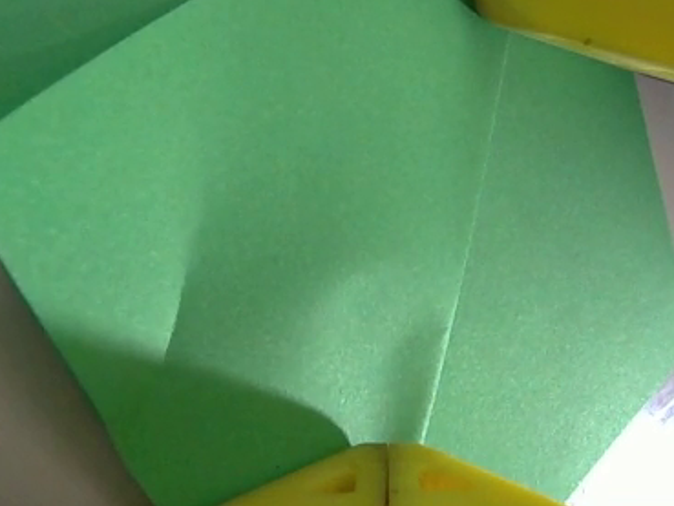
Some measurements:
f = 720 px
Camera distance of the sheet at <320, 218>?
8.6cm
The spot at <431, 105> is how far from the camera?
9.3cm
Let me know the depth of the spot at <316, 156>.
8.4cm
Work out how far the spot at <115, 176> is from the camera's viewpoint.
7.2cm
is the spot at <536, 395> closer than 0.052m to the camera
no
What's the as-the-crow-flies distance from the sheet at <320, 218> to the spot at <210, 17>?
2.6cm
